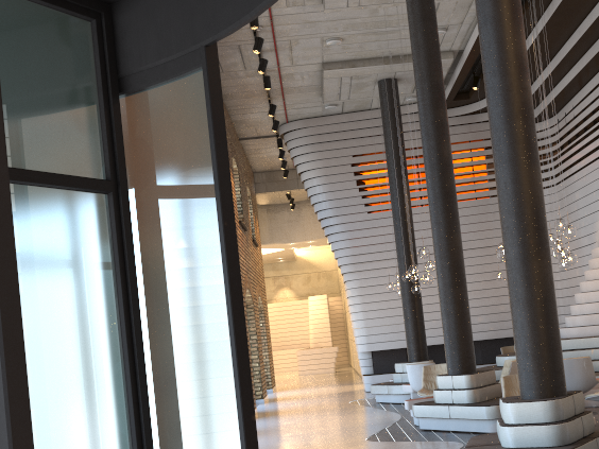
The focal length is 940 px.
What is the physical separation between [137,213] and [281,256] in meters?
34.8

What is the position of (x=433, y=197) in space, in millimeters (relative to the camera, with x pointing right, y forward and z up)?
(1725, 11974, 339)

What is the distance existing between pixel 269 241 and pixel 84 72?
97.6ft

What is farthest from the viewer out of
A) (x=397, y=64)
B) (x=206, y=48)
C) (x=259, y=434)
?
(x=397, y=64)

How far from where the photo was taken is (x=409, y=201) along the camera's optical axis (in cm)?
1739

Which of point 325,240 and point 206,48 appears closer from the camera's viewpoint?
point 206,48

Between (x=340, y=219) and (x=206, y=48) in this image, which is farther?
(x=340, y=219)

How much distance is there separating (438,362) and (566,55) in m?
8.06

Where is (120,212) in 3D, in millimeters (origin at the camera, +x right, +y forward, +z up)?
(-651, 3484, 40)

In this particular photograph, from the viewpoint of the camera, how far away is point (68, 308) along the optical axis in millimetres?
3215

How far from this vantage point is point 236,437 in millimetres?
3216

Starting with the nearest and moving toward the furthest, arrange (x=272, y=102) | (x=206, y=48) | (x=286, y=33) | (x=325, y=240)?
(x=206, y=48)
(x=286, y=33)
(x=272, y=102)
(x=325, y=240)

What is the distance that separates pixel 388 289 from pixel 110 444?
51.3ft

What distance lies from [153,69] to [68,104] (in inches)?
13.1

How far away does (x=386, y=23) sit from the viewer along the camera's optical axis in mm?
14907

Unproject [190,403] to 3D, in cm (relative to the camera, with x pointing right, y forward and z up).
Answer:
(-39, 338, -65)

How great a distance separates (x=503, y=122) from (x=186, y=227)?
4718 millimetres

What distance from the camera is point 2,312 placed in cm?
97

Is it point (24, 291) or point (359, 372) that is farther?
point (359, 372)

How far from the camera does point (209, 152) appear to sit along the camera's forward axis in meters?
3.32

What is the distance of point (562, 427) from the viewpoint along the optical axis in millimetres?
7026

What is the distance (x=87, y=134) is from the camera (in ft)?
11.3

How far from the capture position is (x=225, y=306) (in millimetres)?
3259
